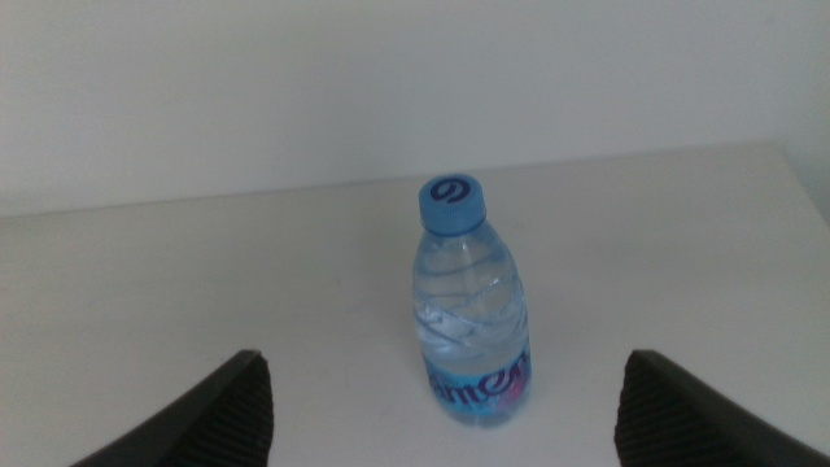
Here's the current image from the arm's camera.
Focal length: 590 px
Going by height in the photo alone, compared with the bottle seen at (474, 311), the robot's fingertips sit lower.
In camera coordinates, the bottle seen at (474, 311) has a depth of 29.2 centimetres.
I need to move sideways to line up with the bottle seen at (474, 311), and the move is 2.2 centimetres to the right.
